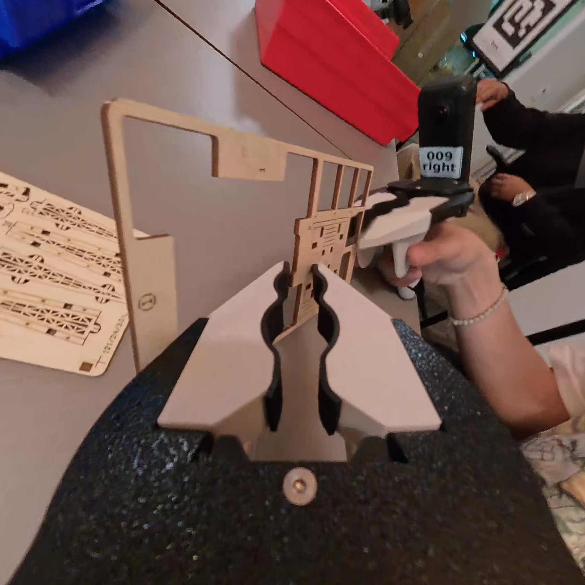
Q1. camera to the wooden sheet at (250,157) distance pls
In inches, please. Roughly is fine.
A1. 4 inches

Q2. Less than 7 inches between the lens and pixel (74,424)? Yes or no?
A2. yes

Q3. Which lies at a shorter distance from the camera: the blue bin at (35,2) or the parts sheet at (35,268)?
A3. the parts sheet

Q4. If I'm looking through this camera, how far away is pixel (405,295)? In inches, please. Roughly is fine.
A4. 13 inches

